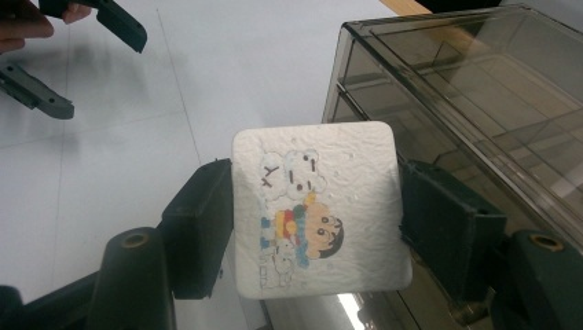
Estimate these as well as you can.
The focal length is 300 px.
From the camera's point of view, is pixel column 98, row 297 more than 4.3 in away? No
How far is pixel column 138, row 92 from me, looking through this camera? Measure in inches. Estimated at 10.3 in.
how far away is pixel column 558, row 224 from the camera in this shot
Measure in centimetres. That's 8.2 cm.
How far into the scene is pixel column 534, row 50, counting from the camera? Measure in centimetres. I'd estimate 17.8 cm.
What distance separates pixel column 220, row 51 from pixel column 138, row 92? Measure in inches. Best guess: 3.7 in.
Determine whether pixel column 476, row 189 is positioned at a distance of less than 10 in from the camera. Yes
